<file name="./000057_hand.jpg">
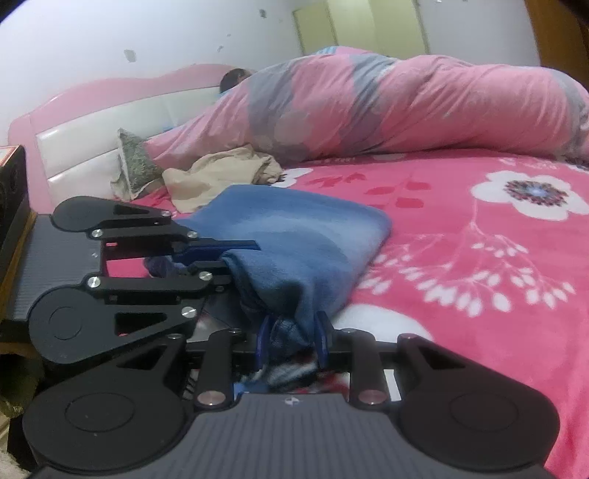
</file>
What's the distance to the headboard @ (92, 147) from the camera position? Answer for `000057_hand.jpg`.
About 83.5 cm
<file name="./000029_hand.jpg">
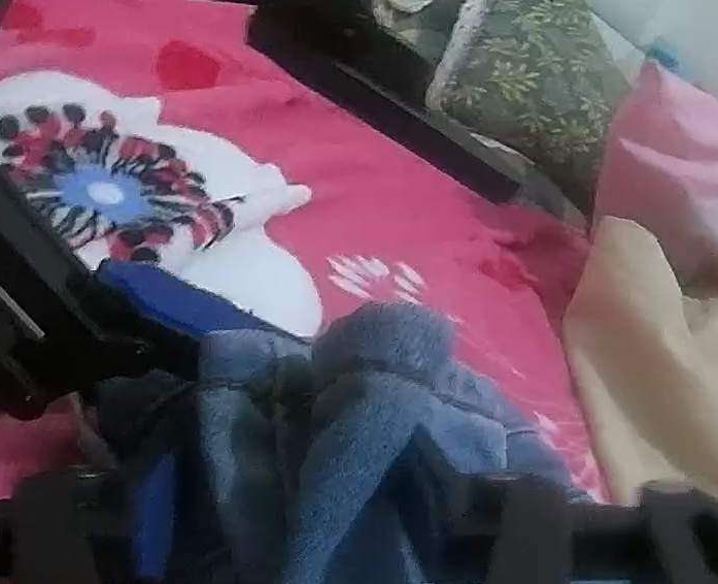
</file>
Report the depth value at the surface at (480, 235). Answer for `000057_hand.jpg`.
About 26.1 cm
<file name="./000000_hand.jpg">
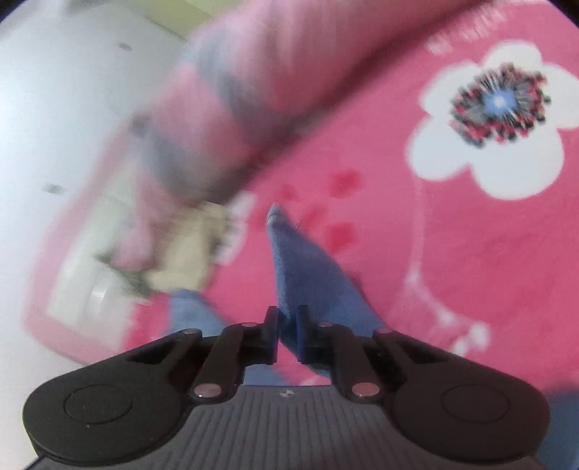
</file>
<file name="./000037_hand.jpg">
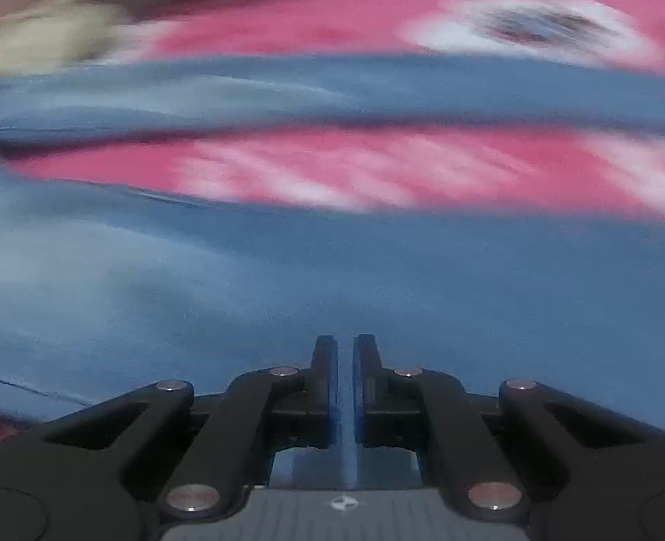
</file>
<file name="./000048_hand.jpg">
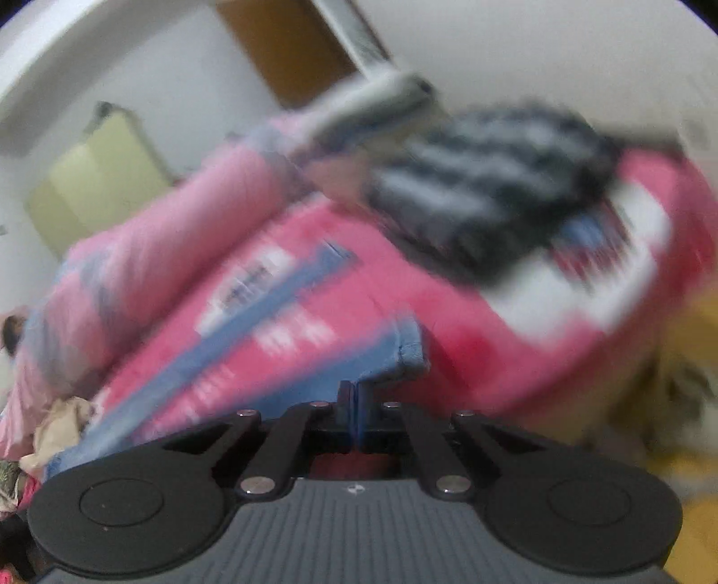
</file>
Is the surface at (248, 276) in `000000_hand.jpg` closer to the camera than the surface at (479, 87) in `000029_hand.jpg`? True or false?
True
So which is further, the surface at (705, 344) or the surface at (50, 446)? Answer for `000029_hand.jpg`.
The surface at (705, 344)
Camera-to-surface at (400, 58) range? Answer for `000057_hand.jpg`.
About 162.8 cm
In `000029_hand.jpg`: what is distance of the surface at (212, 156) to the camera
About 38.8 cm
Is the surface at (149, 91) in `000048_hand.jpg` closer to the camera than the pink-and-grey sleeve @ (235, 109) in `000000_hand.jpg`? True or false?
False
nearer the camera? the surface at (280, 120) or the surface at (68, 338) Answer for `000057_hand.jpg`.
The surface at (68, 338)
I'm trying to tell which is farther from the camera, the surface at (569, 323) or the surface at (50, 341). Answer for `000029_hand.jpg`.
The surface at (569, 323)
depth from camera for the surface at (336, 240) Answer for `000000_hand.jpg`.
About 31.4 cm
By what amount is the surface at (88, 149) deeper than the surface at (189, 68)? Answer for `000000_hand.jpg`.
About 60.7 cm
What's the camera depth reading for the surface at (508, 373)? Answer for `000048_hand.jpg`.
About 21.8 cm
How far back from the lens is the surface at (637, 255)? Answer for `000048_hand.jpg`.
About 21.5 cm
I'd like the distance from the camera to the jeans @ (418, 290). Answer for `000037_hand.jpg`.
About 22.7 cm
